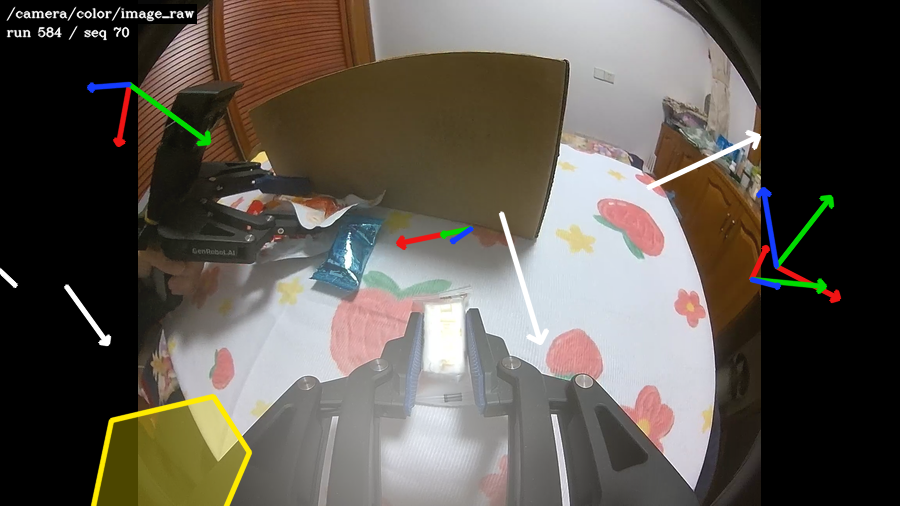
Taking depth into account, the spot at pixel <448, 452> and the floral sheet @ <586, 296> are 11.9 centimetres apart.
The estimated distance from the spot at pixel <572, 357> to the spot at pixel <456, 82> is 15.7 centimetres.
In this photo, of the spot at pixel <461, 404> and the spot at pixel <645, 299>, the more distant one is the spot at pixel <645, 299>.
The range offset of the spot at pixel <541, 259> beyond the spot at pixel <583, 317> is 3.1 centimetres.
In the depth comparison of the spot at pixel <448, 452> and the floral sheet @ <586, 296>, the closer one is the spot at pixel <448, 452>.
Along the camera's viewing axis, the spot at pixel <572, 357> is 10.8 centimetres out.
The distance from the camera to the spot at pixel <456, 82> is 9.9 centimetres.
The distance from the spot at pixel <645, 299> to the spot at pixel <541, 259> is 8.6 centimetres.
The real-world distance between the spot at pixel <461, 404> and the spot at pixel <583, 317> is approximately 8.5 centimetres.
